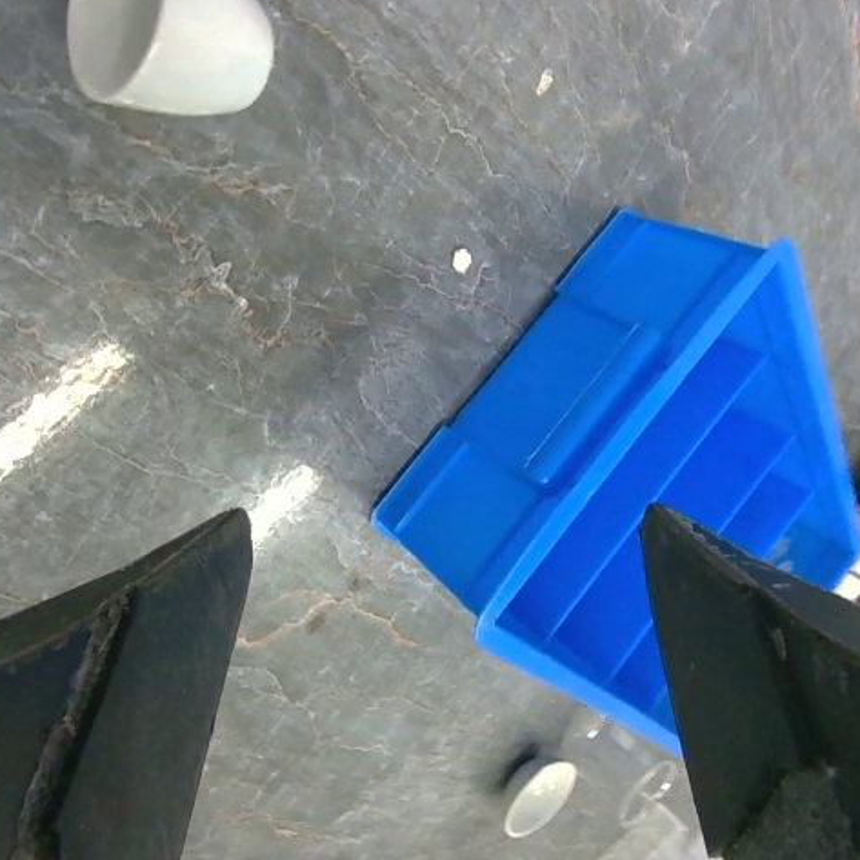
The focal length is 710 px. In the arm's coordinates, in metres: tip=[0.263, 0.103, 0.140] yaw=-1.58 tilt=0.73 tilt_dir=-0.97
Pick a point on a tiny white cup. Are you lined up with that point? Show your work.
Tiny white cup: pixel (153, 50)
Where the gripper would land, going straight down: (219, 336)
Gap right in the image ≈ -0.019 m
Gap up in the image ≈ 0.087 m
Image right, in the arm's axes = (cos(yaw), sin(yaw)) = (cos(-1.58), sin(-1.58)) = (-0.009, -1.000)
Image up, in the arm's axes = (-sin(yaw), cos(yaw)) = (1.000, -0.009)
Move = gap right × image right + gap up × image up = -0.019 × (-0.009, -1.000) + 0.087 × (1.000, -0.009) = (0.087, 0.018) m
Goal = tip + move = (0.263, 0.103) + (0.087, 0.018) = (0.350, 0.121) m
Distance to move = √(0.087² + 0.018²) = 0.089 m
Lined up (within 0.02 m)? 0.089 ≥ 0.02, so no
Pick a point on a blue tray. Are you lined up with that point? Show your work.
Blue tray: pixel (666, 379)
Where the gripper would land, going straight down: (219, 336)
Gap right in the image ≈ 0.138 m
Gap up in the image ≈ -0.024 m
Image right, in the arm's axes = (cos(yaw), sin(yaw)) = (cos(-1.58), sin(-1.58)) = (-0.009, -1.000)
Image up, in the arm's axes = (-sin(yaw), cos(yaw)) = (1.000, -0.009)
Move = gap right × image right + gap up × image up = 0.138 × (-0.009, -1.000) + (-0.024) × (1.000, -0.009) = (-0.025, -0.138) m
Goal = tip + move = (0.263, 0.103) + (-0.025, -0.138) = (0.238, -0.035) m
Distance to move = √((-0.025)² + (-0.138)²) = 0.140 m
Lined up (within 0.02 m)? 0.140 ≥ 0.02, so no
